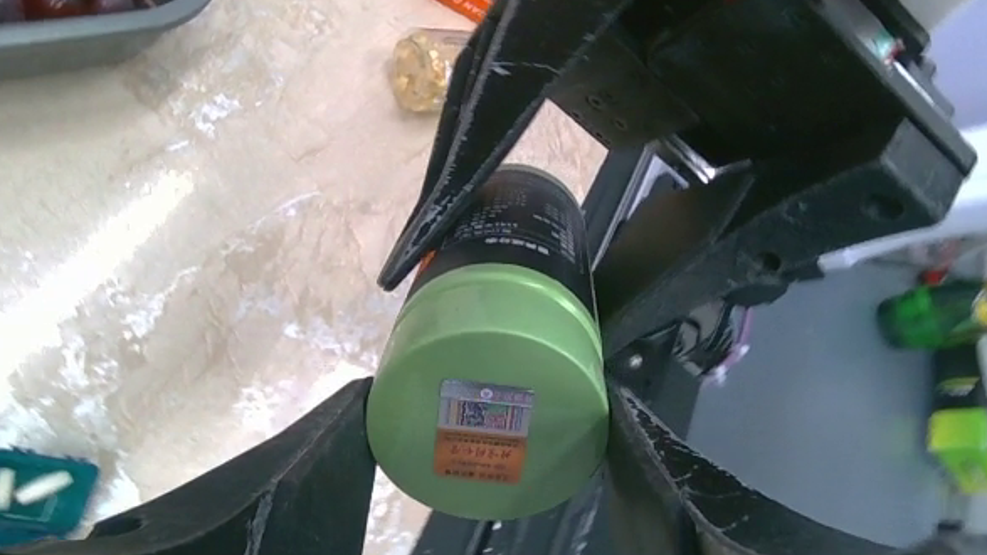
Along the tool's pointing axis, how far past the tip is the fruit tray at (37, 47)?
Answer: 6.5 in
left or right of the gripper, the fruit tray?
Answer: Left
